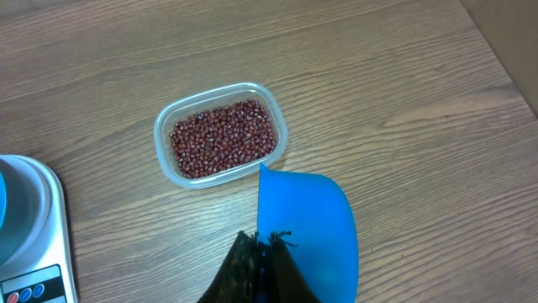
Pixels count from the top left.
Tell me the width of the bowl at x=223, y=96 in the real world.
6.4in

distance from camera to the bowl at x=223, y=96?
14.4in

